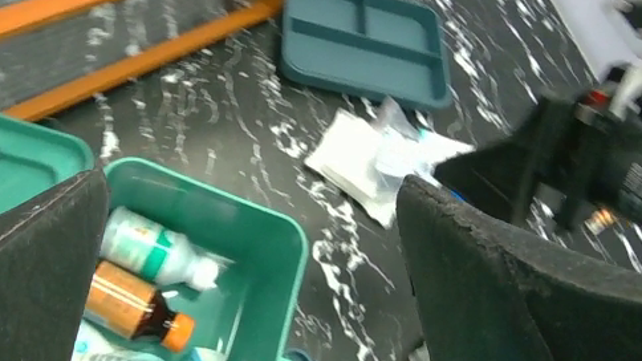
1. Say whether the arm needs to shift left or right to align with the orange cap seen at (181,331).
Left
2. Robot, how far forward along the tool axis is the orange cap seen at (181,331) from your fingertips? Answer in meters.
0.051 m
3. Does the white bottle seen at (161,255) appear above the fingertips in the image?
No
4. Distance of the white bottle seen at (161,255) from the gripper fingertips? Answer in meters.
0.296 m
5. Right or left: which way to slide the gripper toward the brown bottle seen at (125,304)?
Left
